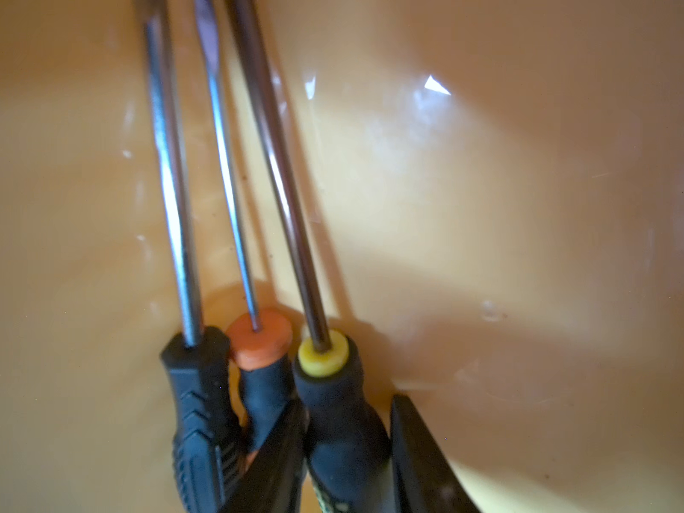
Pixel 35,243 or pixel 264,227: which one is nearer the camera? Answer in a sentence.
The nearer one is pixel 35,243.

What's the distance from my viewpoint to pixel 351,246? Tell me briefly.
Looks like 3.1 inches.

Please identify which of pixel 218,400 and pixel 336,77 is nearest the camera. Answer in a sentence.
Pixel 336,77 is in front.

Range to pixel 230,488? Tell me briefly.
Somewhere near 3.7 inches.

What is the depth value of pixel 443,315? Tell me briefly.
Close to 3.1 inches.

